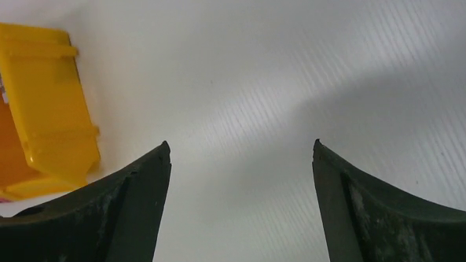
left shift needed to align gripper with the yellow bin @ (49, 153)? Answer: yes
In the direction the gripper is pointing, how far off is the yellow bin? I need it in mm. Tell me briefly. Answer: Approx. 69 mm.
